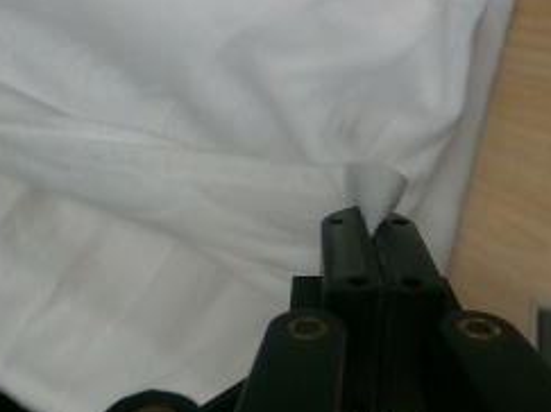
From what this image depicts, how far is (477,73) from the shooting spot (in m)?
0.19

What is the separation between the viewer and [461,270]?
0.523 ft

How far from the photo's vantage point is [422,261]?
0.09m

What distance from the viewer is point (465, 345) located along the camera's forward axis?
6.6 cm

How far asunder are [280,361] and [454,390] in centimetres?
2.4

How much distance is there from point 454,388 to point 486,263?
0.11 metres

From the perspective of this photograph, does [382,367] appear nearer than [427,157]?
Yes

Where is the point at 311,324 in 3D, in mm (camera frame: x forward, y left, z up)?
(74, -6, -18)

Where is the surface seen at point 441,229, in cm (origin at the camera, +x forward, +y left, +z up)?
(16.4, -5.7, -0.8)

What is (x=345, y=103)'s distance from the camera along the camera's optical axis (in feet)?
0.58

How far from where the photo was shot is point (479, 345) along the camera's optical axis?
0.07m

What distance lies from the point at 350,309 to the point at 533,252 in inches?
4.29

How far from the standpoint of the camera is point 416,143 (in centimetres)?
16.6

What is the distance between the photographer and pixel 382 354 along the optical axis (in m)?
0.08

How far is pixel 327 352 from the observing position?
0.07 meters

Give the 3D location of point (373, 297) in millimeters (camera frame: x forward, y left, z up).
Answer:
(79, -16, -15)

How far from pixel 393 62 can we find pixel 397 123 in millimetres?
29

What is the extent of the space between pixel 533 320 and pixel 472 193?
0.05 m

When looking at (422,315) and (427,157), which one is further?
(427,157)
